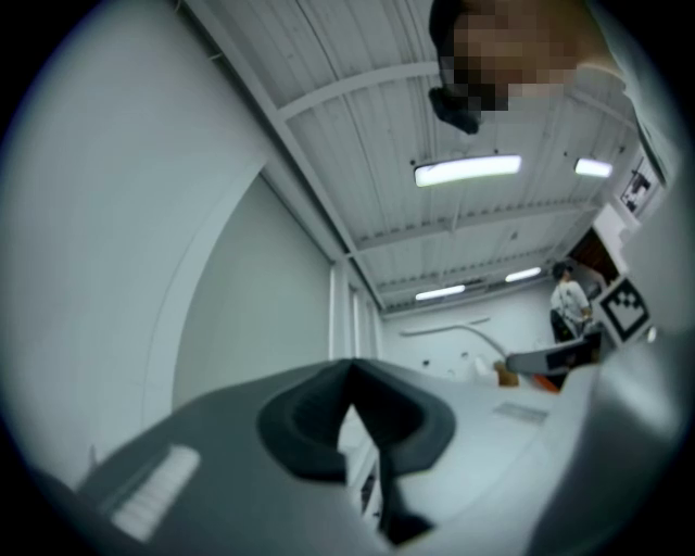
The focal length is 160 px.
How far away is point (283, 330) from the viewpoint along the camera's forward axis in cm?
107.5

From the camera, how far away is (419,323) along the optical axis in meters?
4.375

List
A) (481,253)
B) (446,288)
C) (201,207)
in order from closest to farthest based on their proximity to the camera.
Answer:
(201,207) < (481,253) < (446,288)

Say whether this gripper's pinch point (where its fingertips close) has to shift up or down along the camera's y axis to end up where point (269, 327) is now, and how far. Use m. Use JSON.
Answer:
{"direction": "down", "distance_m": 0.264}

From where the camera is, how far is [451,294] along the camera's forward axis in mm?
4076

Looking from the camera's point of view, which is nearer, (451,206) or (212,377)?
(212,377)

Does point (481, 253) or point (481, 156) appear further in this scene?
point (481, 253)

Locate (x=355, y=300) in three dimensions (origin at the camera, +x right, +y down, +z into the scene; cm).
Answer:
(13.9, 41.3, 294.3)

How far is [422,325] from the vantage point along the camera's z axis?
170.43 inches

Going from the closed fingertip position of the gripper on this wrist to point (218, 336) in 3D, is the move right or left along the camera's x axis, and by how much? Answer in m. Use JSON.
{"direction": "left", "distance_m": 0.609}

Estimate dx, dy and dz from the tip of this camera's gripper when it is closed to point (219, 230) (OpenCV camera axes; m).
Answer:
(-0.580, -0.263, 0.498)

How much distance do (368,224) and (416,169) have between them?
98.9 centimetres

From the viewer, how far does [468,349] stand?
3.646 meters

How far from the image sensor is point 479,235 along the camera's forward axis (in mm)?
2283

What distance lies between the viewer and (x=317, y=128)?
1.095 metres

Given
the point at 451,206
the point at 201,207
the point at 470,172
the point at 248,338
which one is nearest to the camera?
the point at 201,207

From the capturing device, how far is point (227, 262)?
753mm

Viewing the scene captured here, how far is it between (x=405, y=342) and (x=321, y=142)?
4710mm

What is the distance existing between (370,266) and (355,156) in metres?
1.936

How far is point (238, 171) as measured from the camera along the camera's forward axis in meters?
0.723

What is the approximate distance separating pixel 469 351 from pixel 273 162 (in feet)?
17.941

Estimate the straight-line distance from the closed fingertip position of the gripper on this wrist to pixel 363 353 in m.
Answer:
2.680

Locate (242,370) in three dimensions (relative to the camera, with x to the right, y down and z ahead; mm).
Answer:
(-538, 479, 686)

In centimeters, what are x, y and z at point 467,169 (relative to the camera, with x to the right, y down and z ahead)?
(105.3, -95.1, 109.7)

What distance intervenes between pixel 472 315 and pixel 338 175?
192.03 inches

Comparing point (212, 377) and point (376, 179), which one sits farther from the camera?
point (376, 179)

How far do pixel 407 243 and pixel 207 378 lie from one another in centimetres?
268.7
